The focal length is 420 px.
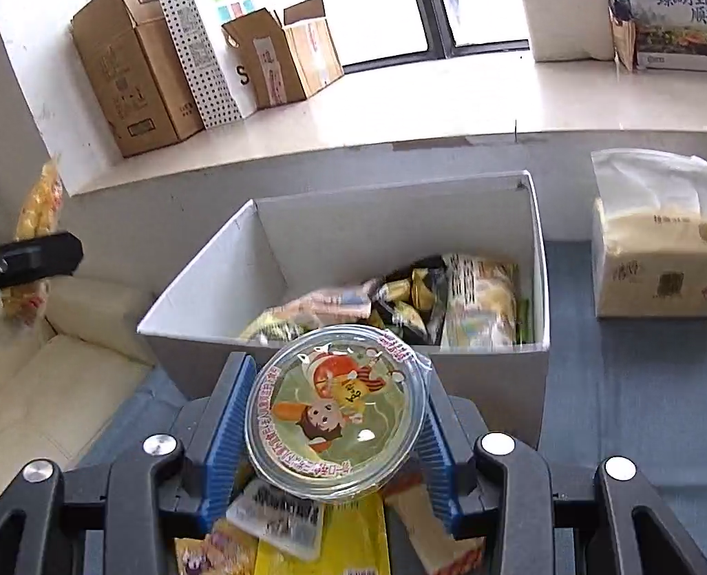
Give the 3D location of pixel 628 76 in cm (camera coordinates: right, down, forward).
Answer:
(42.4, -30.6, 48.2)

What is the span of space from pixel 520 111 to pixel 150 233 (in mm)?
666

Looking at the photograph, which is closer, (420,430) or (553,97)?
(420,430)

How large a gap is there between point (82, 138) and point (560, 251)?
98.4 centimetres

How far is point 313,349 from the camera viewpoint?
11.7cm

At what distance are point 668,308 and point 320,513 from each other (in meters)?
0.326

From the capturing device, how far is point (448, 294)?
352mm

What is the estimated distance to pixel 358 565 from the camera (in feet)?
0.733

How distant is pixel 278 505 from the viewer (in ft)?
0.854

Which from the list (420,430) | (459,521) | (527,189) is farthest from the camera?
(527,189)

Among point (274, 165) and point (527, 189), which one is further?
point (274, 165)

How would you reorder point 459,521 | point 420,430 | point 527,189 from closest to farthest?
point 459,521
point 420,430
point 527,189

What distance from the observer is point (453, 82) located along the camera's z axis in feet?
2.044

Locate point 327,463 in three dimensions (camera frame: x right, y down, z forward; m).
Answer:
(-0.006, 0.043, 0.098)

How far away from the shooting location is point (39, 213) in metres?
0.145

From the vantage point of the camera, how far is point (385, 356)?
4.38 inches

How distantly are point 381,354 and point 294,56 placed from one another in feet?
2.625

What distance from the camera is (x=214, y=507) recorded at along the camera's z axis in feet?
0.235

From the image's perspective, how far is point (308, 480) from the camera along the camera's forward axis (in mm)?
96

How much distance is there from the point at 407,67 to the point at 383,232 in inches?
23.73

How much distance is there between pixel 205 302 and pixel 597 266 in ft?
1.172

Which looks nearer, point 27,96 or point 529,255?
point 529,255

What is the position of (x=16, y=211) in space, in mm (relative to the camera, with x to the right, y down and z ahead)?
(-1021, -214, 974)
